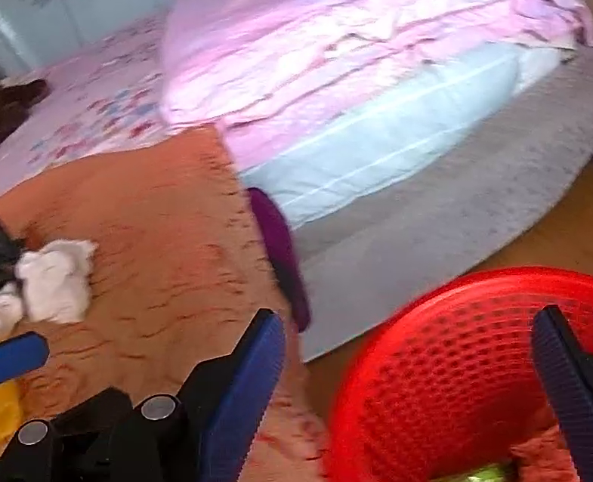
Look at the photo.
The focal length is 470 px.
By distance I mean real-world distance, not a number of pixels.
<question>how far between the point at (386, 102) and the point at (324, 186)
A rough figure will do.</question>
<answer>About 184 millimeters.</answer>
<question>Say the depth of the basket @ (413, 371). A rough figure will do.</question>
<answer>About 287 millimeters.</answer>
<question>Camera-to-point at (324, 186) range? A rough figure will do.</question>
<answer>About 818 millimeters.</answer>
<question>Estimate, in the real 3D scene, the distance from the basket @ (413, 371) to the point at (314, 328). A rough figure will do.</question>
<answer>About 581 millimeters.</answer>
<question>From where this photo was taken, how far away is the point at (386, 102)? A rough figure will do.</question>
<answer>About 772 millimeters.</answer>
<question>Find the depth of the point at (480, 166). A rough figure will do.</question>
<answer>About 802 millimeters.</answer>
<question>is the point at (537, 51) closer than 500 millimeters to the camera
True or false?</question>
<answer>False.</answer>
